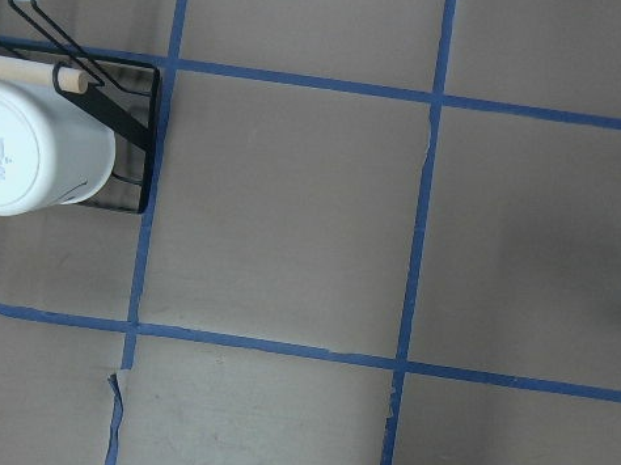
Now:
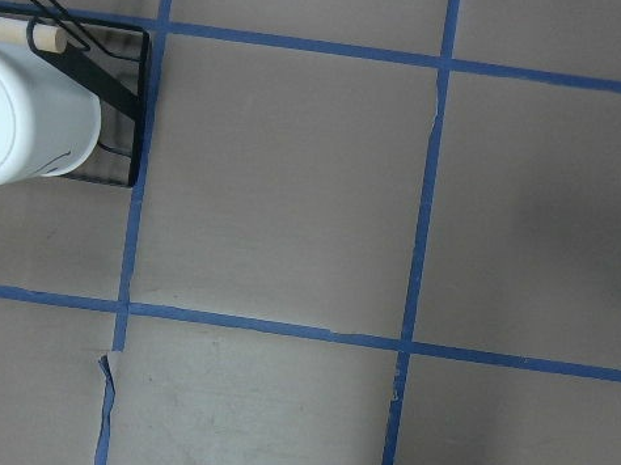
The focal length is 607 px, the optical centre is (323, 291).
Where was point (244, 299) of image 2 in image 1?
[247, 320]
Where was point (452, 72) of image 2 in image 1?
[444, 107]
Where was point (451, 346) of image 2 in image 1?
[444, 365]
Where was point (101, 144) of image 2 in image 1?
[114, 174]
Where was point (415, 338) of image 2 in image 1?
[410, 358]
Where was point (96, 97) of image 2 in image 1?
[111, 131]
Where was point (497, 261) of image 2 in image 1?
[487, 284]
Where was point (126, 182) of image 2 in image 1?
[136, 209]
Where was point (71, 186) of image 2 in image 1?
[84, 212]
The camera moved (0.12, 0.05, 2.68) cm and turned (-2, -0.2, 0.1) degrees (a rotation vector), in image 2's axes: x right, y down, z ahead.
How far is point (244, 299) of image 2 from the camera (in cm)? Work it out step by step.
In image 1: (247, 320)
Lens distortion: small
Corrected for the turn = (247, 320) rotated by (2, 0.2, -0.1) degrees = (249, 299)
Parallax in x = 249 − 244 = 5 px, too small to triangulate
Depth by eye ≈ 51.0 cm
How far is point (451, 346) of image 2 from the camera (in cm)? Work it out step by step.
In image 1: (444, 365)
Lens distortion: small
Corrected for the turn = (444, 365) rotated by (2, 0.2, -0.1) degrees = (446, 343)
Parallax in x = 446 − 451 = -5 px, too small to triangulate
Depth by eye ≈ 50.7 cm
